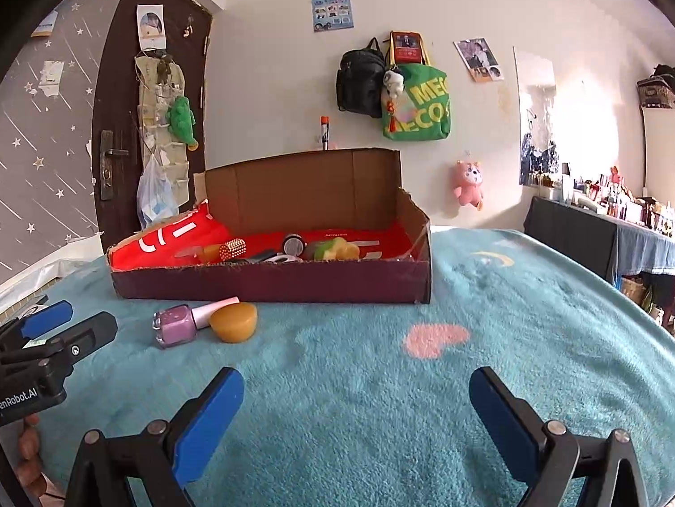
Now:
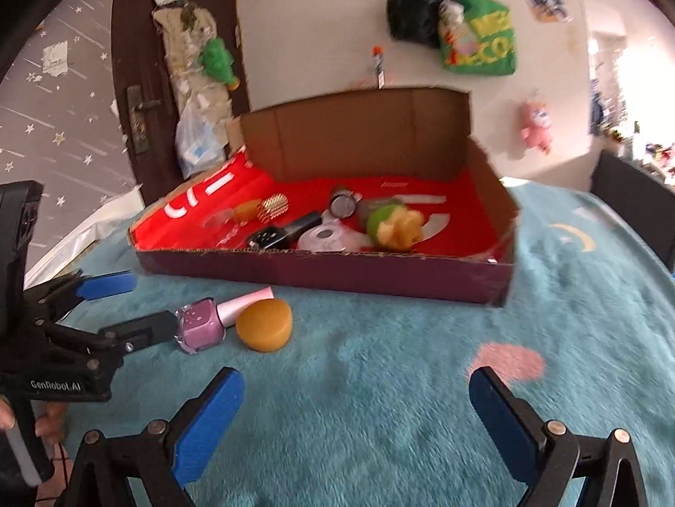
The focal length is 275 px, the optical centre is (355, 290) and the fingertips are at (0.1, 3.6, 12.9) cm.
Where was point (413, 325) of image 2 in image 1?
[355, 318]
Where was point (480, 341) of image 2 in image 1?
[412, 323]
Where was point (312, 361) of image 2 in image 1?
[274, 345]
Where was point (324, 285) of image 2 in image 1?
[281, 297]
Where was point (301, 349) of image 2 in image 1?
[265, 338]
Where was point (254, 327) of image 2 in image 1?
[224, 322]
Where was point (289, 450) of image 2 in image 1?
[259, 404]
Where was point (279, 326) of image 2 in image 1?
[246, 320]
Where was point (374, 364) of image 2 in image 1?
[326, 343]
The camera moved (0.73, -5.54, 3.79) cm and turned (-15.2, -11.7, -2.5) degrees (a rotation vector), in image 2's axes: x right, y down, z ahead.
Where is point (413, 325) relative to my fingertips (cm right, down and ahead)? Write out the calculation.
In image 1: (355, 318)
Lens distortion: small
With the camera's turn undone = (355, 318) rotated by (15.2, 11.7, 2.5) degrees = (413, 245)
Parallax in y = 245 - 325 = -80 px
Pixels from centre = 245 - 290 = -45 px
Depth = (focal length · move down - pixels from centre · move ahead) / parallax = (275 · (-5.54) - (-45) · 3.79) / (-80) = (-1523.5 - (-170.55)) / (-80) = -1352.95 / (-80) = 16.9 cm
Right of the camera = (x - centre x) · depth / focal length = (413 - 355) · 16.9 / 275 = 3.6 cm
Down from the camera = (y - centre y) · depth / focal length = (325 - 290) · 16.9 / 275 = 2.2 cm
Offset = (right, down, depth) - fingertips = (3.6, 2.2, 16.9) - (0.1, 3.6, 12.9) = (3.5, -1.4, 4.0) cm
Between the fingers? no
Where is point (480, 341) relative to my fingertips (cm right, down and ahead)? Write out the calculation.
In image 1: (412, 323)
Lens distortion: small
With the camera's turn undone = (412, 323) rotated by (15.2, 11.7, 2.5) degrees = (475, 253)
Parallax in y = 253 - 341 = -88 px
Pixels from centre = 253 - 290 = -37 px
Depth = (focal length · move down - pixels from centre · move ahead) / parallax = (275 · (-5.54) - (-37) · 3.79) / (-88) = (-1523.5 - (-140.23)) / (-88) = -1383.27 / (-88) = 15.7 cm
Right of the camera ≈ 7.8 cm
Down from the camera ≈ 3.2 cm
Offset = (right, down, depth) - fingertips = (7.8, 3.2, 15.7) - (0.1, 3.6, 12.9) = (7.7, -0.4, 2.8) cm
Between the fingers? no
